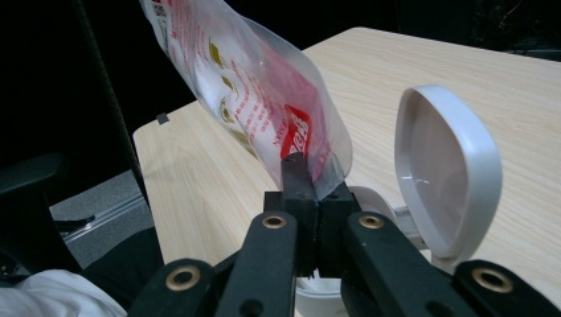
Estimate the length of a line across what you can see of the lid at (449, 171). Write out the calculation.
True size ≈ 7.6 cm
Edges: (411, 89), (481, 240)
Apparent size = √((481 − 411)² + (240 − 89)²) = 166 px
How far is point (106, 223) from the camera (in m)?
1.28
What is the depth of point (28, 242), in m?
0.42
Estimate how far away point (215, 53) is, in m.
0.14
